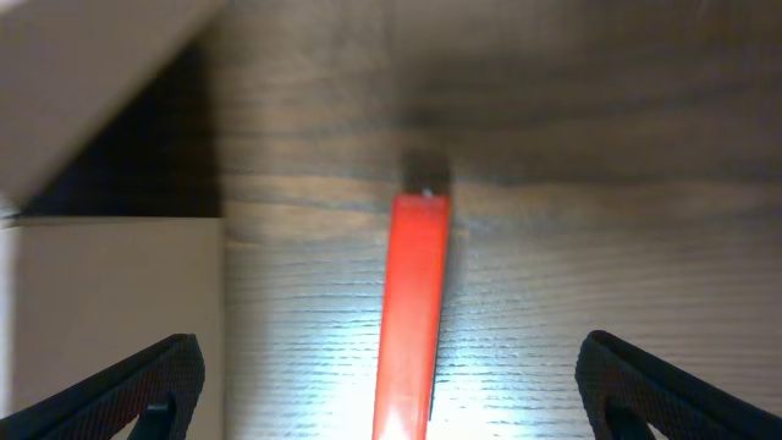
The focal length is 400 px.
(1) Where is the orange-red bar at (419,215) left-right relative to the gripper fingers, and how far, in inches?
Solution: 0.5 inches to the right.
(2) How far forward must the end effector still travel before its fingertips draw level with the orange-red bar at (419,215), in inches?
Solution: 2.5 inches.
(3) Say whether I should move up or down, in my camera's view, to point at the orange-red bar at (419,215).
Solution: Up.
